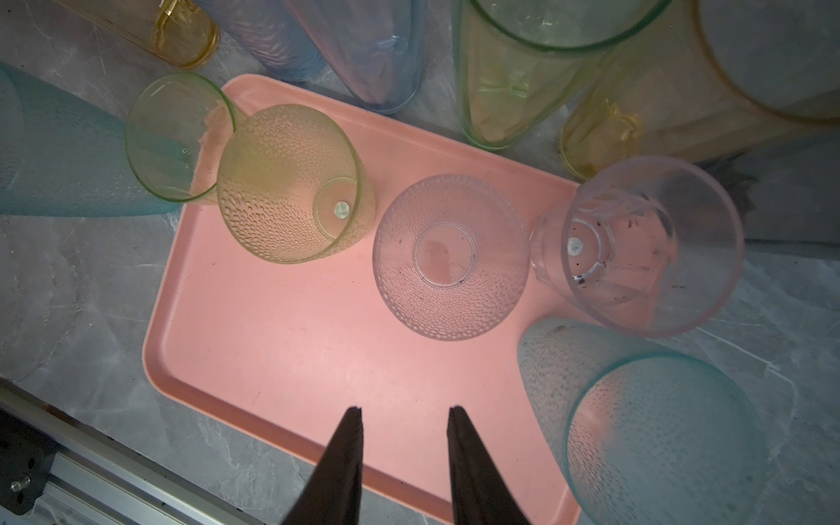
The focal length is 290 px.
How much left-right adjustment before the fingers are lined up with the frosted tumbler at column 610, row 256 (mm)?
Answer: right by 154 millimeters
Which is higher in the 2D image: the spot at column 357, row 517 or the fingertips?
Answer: the fingertips
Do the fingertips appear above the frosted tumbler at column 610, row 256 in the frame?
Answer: no
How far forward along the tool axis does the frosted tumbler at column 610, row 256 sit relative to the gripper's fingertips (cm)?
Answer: 14.3 centimeters
